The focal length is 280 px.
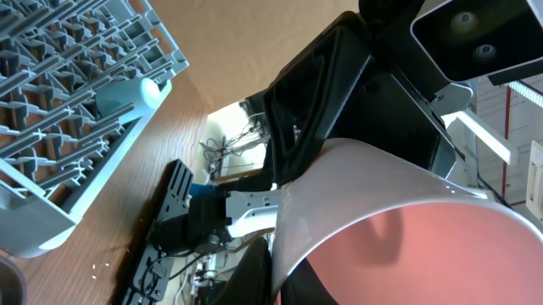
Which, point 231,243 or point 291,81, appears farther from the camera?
point 231,243

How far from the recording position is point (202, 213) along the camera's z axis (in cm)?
44.9

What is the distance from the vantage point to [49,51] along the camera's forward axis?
42.0 centimetres

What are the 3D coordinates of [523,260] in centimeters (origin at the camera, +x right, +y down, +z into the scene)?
(7.1, 3.0, 7.7)

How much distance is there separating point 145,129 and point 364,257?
58.0 cm

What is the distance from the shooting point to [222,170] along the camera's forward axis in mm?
2751

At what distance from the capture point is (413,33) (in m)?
0.129

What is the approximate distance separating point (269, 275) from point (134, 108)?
464 mm

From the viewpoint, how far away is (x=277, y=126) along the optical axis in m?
0.144

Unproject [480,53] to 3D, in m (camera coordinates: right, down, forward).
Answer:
(0.094, -0.045, 0.124)

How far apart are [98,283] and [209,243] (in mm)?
159

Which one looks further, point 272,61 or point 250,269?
point 272,61

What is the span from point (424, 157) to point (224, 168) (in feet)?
8.860

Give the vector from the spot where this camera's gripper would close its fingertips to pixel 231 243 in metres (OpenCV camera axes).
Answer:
(-0.070, 0.117, 0.364)

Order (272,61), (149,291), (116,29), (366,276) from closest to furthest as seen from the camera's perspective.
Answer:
(366,276) → (149,291) → (116,29) → (272,61)

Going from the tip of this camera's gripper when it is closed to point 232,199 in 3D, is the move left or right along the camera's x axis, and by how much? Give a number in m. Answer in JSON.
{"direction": "left", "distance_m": 0.067}

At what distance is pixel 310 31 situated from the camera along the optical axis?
2.639 ft

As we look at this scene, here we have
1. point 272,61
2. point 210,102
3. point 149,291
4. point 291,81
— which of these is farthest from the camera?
point 210,102

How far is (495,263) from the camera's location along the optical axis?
0.281 feet

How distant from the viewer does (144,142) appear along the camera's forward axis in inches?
22.83

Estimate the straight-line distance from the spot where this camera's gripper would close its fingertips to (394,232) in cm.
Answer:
6.2

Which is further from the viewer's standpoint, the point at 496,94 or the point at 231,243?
the point at 496,94

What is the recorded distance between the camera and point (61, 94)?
41.2 centimetres

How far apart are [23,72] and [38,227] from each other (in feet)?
0.559

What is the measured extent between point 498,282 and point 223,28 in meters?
0.845

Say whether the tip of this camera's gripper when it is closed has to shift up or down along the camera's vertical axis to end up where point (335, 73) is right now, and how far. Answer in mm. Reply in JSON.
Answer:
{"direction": "up", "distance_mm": 69}

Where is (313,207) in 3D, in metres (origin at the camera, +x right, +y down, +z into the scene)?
(0.012, 0.016, 0.080)
